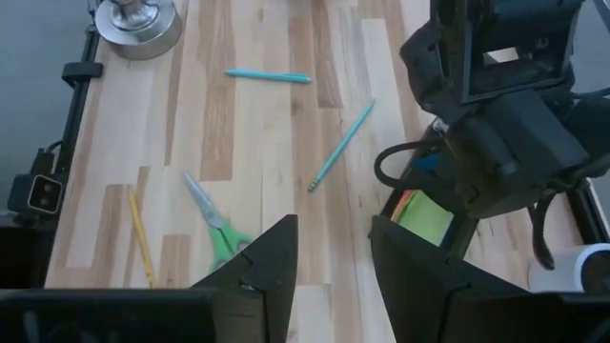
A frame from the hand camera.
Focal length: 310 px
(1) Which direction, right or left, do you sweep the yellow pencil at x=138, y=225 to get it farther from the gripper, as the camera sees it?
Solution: left
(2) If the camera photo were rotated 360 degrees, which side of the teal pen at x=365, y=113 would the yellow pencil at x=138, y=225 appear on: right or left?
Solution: left
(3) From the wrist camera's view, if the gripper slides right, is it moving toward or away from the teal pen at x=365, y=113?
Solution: toward
